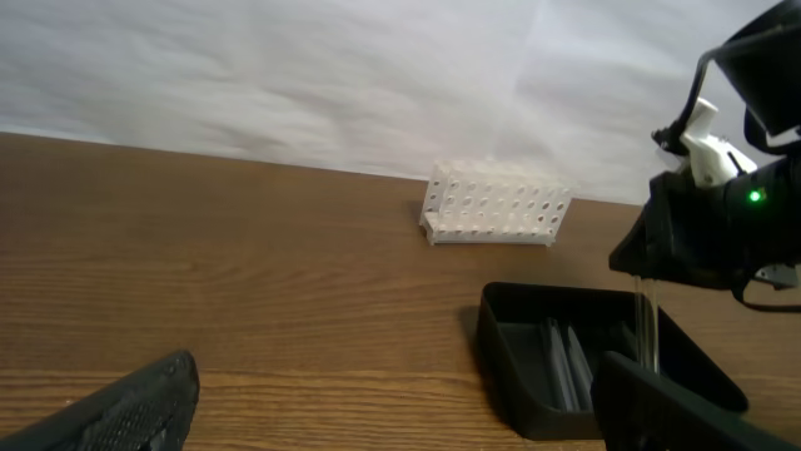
| the white perforated plastic rack at (x=496, y=202) aperture needed (inches) | 3.9 |
| length estimate for the white perforated plastic rack at (x=496, y=202) (inches) | 7.1 |
| camera-to-white perforated plastic rack at (x=496, y=202) distance (inches) | 19.4 |
